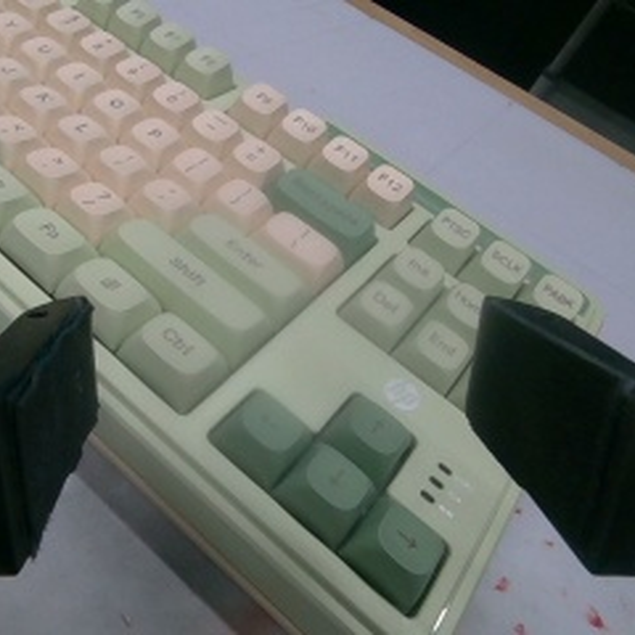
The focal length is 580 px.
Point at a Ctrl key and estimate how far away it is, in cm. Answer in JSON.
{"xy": [173, 347], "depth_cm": 13.8}
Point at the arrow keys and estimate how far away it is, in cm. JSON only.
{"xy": [332, 477], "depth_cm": 12.6}
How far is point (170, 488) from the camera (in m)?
0.131
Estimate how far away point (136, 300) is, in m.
0.143
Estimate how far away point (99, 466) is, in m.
0.143
